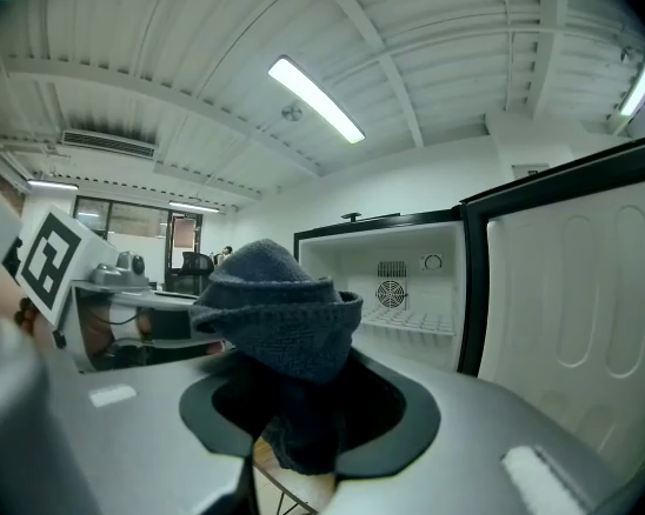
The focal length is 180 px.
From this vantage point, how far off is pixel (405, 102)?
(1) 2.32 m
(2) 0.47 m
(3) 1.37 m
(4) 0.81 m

3

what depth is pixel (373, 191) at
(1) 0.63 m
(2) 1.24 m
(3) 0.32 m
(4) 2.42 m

4

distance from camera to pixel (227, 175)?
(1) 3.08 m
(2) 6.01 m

1

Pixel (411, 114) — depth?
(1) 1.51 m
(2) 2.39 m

1

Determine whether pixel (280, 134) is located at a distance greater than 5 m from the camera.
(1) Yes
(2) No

2

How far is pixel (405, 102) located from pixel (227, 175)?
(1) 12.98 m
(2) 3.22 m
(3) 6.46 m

2

